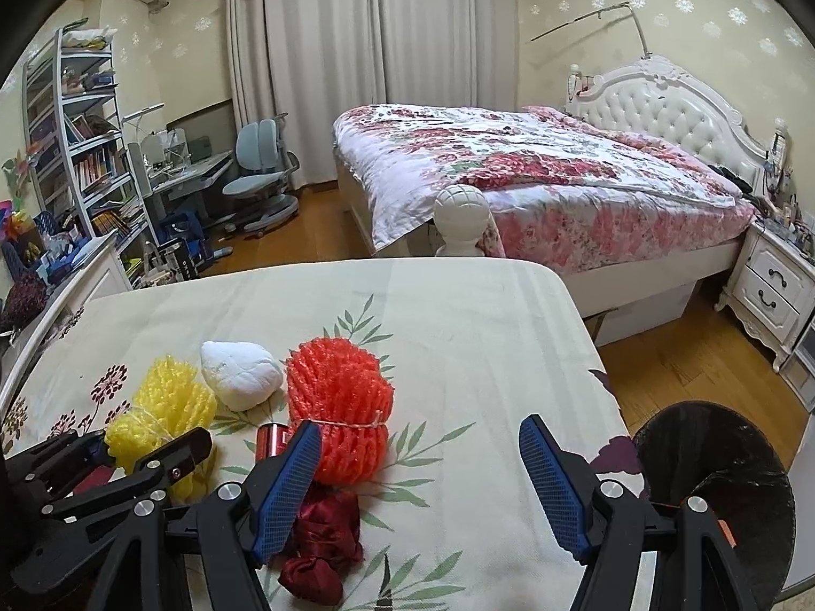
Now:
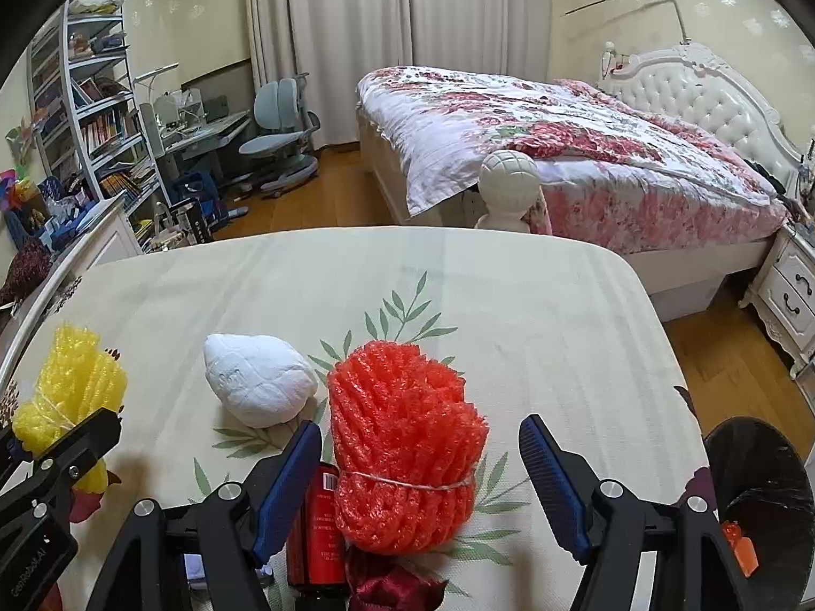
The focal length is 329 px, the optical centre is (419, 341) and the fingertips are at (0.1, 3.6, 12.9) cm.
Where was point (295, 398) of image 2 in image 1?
[266, 383]
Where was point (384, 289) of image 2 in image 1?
[339, 309]
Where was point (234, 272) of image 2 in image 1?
[221, 301]
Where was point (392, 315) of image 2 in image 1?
[343, 328]
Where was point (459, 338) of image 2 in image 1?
[394, 342]
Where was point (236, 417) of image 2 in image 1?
[224, 403]
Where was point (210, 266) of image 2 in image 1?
[200, 297]
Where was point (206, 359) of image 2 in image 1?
[202, 359]
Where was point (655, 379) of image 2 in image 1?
[568, 364]
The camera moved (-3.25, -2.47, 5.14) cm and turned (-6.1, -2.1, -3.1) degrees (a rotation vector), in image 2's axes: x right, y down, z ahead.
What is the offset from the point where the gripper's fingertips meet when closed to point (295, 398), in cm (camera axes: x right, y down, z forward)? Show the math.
Match in image 1: (266, 383)
Lens distortion: small
With the camera's turn undone = (266, 383) rotated by (6.1, 2.1, 3.1) degrees = (280, 340)
Parallax in y = 340 - 398 = -58 px
Pixels from centre = 340 - 341 = -1 px
Depth = (focal length · move down - pixels from centre · move ahead) / parallax = (329 · (-2.47) - (-1) · 5.14) / (-58) = (-812.63 - (-5.14)) / (-58) = -807.49 / (-58) = 13.9 cm
Right of the camera ≈ -5.6 cm
Down from the camera ≈ 2.6 cm
Offset = (right, down, depth) - fingertips = (-5.6, 2.6, 13.9) - (0.1, 3.6, 12.9) = (-5.7, -1.0, 1.0) cm
Would the fingertips close on that exact spot? no
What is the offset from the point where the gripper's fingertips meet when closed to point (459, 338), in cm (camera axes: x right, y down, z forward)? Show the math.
Match in image 1: (394, 342)
Lens distortion: small
With the camera's turn undone = (394, 342) rotated by (6.1, 2.1, 3.1) degrees = (407, 306)
Parallax in x = 407 - 459 = -52 px
Pixels from centre = 407 - 419 = -12 px
Depth = (focal length · move right - pixels from centre · move ahead) / parallax = (329 · (-3.25) - (-12) · 5.14) / (-52) = (-1069.25 - (-61.68)) / (-52) = -1007.57 / (-52) = 19.4 cm
Right of the camera = (x - centre x) · depth / focal length = (459 - 419) · 19.4 / 329 = 2.4 cm
Down from the camera = (y - centre y) · depth / focal length = (338 - 341) · 19.4 / 329 = -0.2 cm
Offset = (right, down, depth) - fingertips = (2.4, -0.2, 19.4) - (0.1, 3.6, 12.9) = (2.3, -3.8, 6.5) cm
Would the fingertips close on that exact spot? no
